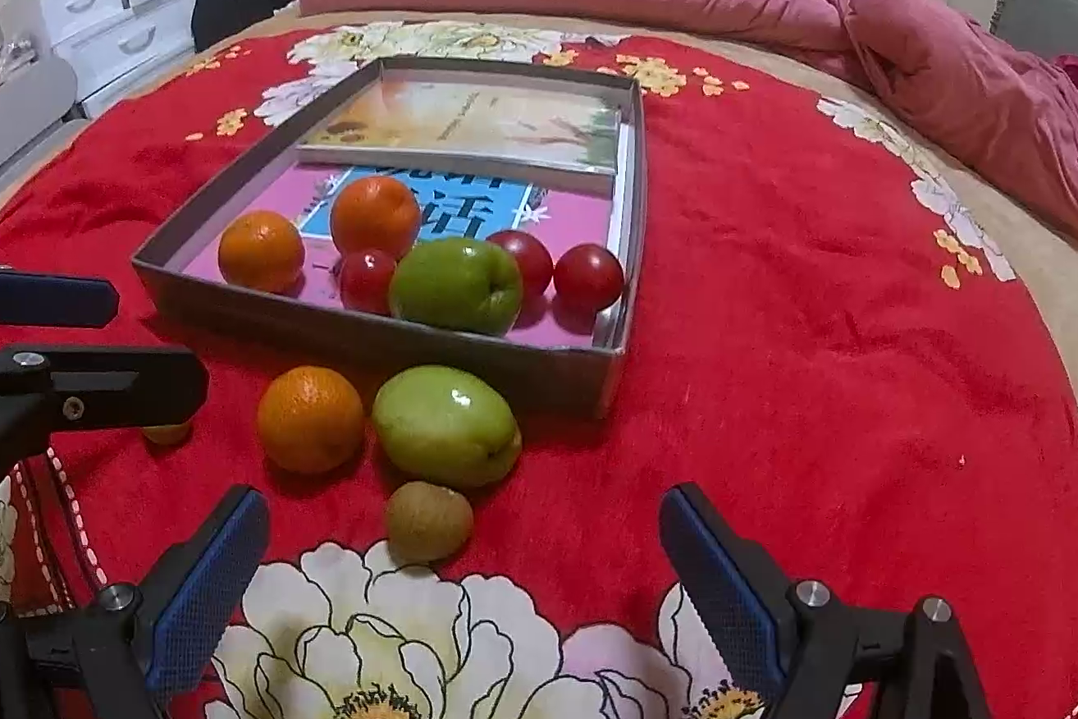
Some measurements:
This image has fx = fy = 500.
Comparing the small brownish-green fruit at (430,522) with the green fruit at (443,425), the longer one in reality is the green fruit.
Seen from the camera, the offset of the green fruit at (443,425) from the small brownish-green fruit at (430,522) is 0.00 m right, 0.03 m up and 0.01 m forward.
